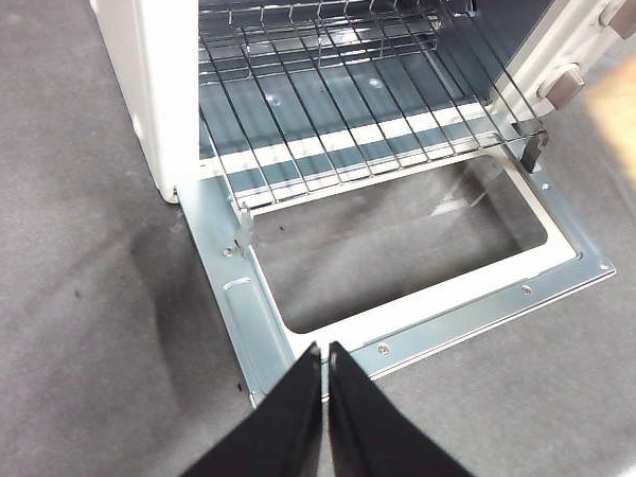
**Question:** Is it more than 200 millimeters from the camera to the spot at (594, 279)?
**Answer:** Yes

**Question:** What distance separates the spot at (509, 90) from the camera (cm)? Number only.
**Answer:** 40.2

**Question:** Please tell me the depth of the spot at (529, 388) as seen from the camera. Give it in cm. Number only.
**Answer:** 35.1

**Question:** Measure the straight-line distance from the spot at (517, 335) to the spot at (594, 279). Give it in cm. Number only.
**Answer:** 6.9

